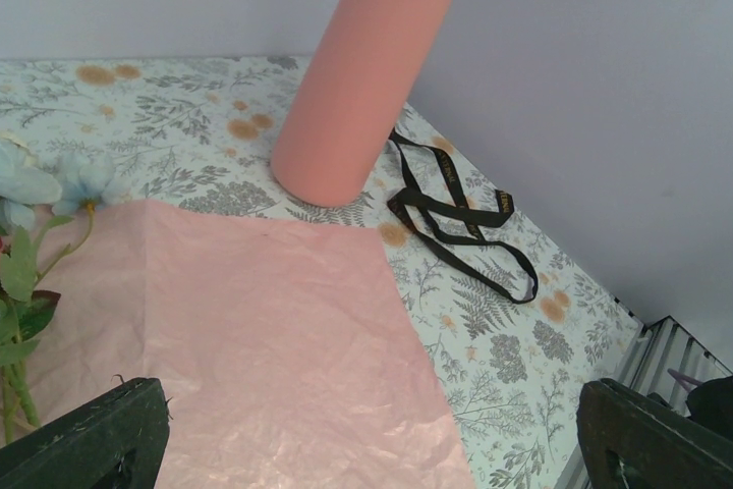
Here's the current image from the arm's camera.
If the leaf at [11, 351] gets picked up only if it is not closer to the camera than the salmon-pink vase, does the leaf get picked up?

no

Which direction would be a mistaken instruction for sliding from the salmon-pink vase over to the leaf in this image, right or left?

right

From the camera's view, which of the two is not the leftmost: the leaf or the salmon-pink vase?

the salmon-pink vase

